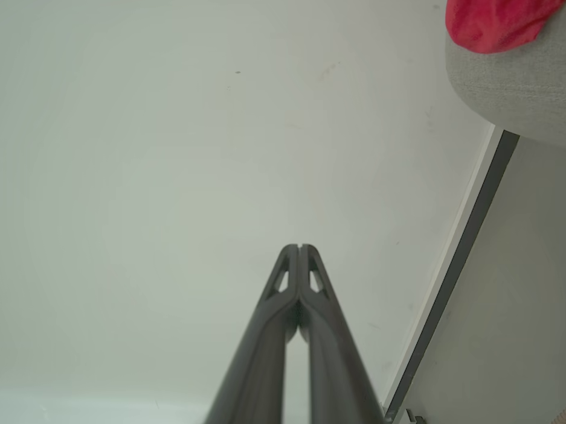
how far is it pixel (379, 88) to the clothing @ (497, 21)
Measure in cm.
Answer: Somewhere around 39.7 cm.
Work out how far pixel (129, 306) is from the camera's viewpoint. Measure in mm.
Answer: Roughly 798 mm.
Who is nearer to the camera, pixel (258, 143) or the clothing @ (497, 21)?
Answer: It looks like the clothing @ (497, 21) is nearer.
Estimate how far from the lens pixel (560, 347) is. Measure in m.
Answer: Roughly 0.455 m.
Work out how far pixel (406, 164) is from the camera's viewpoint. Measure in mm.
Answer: 628 mm or so.
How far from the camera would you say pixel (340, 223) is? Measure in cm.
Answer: Maybe 68.5 cm.
